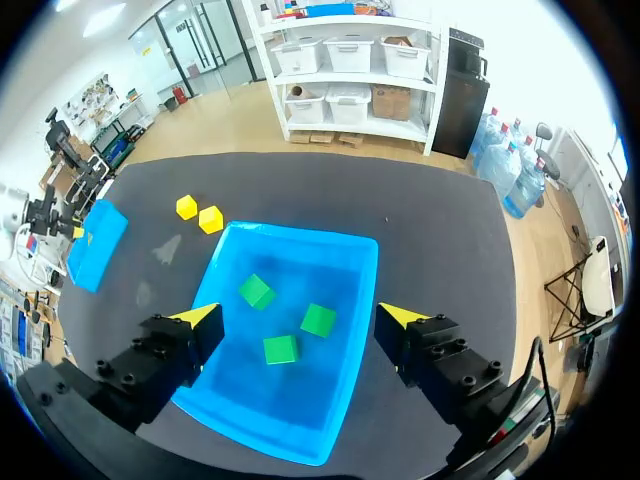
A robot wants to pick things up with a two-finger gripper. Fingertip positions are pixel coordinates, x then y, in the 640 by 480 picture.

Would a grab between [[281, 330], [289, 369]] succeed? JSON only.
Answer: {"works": true}

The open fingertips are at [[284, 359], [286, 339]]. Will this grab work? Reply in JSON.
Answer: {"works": false, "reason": "too_narrow"}

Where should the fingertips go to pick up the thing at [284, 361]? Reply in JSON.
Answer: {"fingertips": [[263, 353], [310, 344]]}

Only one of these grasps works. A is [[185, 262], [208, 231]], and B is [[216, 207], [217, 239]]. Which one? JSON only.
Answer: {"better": "B", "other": "finger_hits_object"}

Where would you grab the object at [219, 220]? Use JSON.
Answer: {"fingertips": [[196, 229], [233, 215]]}

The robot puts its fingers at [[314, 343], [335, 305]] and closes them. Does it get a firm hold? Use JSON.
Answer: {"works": true}

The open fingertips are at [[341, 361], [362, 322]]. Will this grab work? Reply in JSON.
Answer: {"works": false, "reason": "misses"}

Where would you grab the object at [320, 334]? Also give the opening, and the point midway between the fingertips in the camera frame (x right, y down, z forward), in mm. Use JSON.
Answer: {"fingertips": [[315, 345], [326, 300]], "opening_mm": 55, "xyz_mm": [16, 103, 228]}

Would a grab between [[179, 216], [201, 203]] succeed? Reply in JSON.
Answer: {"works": true}

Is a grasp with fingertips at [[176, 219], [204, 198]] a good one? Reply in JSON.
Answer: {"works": true}

